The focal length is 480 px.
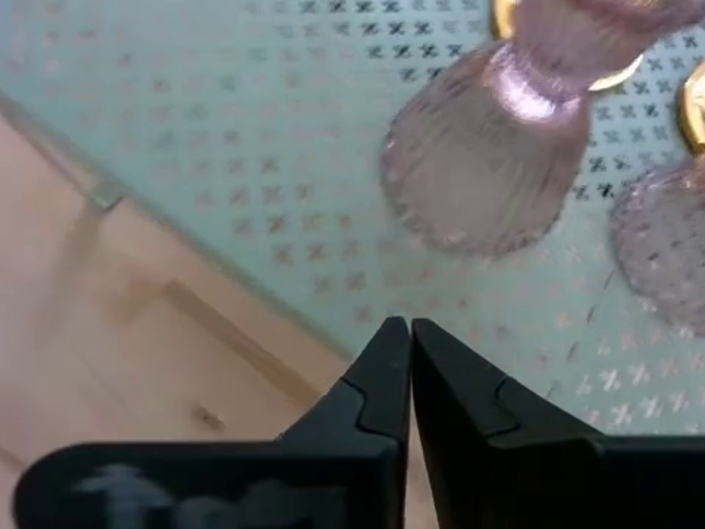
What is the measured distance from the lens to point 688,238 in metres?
0.151

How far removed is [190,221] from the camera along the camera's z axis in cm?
15.5

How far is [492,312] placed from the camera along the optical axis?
0.158m

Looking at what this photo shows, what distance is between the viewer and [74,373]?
0.263 meters

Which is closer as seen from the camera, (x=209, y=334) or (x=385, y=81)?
(x=385, y=81)

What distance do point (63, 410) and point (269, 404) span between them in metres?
0.107

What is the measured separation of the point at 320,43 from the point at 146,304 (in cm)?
17.9

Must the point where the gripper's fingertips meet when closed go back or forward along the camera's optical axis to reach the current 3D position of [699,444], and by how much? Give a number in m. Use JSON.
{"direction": "back", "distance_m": 0.075}

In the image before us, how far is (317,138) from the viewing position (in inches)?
6.72

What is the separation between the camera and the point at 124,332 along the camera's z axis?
27.3cm

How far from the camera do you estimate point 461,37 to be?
0.634ft

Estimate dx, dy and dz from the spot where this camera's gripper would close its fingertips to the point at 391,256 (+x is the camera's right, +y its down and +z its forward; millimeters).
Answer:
(-2, -21, 51)

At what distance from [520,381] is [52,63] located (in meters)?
0.190

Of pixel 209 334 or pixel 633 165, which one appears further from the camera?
pixel 209 334

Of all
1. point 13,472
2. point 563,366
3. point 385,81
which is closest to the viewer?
point 563,366

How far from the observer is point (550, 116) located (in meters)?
0.144

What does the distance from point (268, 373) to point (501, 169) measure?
177 mm

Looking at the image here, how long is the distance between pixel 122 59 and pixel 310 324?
0.378 ft

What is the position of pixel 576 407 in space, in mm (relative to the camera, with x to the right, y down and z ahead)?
(73, 46, 151)

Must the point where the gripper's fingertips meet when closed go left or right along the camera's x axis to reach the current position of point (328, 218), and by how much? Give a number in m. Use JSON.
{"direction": "left", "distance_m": 0.024}

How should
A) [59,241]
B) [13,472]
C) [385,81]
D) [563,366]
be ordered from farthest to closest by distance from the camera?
[59,241] > [13,472] > [385,81] > [563,366]

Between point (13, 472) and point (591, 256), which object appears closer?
point (591, 256)

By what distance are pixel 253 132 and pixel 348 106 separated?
0.036 meters

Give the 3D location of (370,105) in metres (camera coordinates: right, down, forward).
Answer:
(0.007, -0.059, 0.178)

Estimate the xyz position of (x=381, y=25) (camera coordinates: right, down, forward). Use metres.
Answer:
(0.012, -0.096, 0.190)

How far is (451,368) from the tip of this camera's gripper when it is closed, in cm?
3.0

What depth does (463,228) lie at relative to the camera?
0.166 meters
